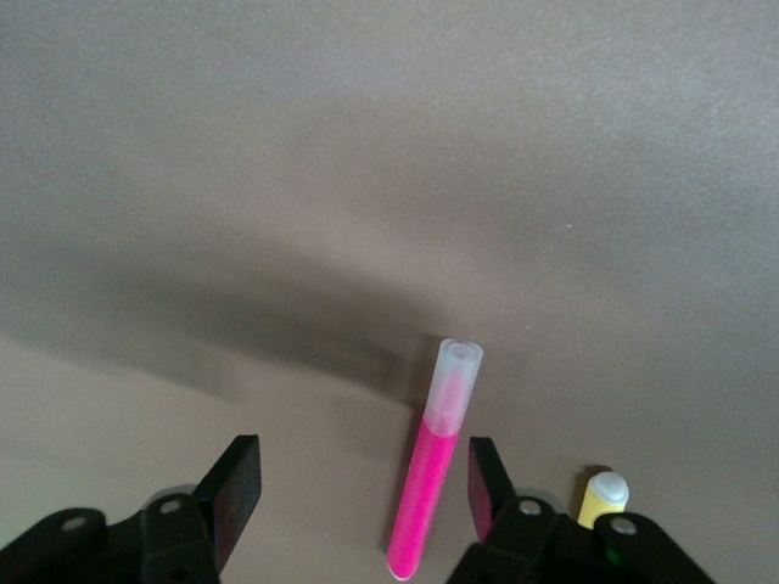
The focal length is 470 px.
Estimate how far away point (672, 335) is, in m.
0.162
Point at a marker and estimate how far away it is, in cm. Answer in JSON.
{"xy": [425, 488], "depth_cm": 18.9}
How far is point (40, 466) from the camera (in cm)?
21.3
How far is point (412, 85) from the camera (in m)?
0.130
